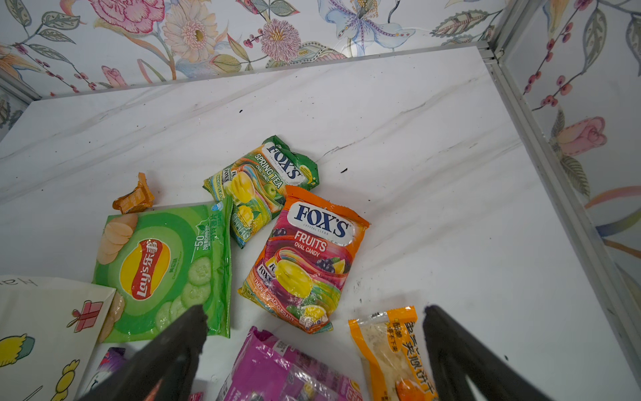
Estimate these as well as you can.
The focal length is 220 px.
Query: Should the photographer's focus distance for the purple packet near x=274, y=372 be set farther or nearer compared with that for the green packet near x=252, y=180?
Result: Nearer
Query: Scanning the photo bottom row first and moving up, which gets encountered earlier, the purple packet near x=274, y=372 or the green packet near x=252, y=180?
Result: The purple packet
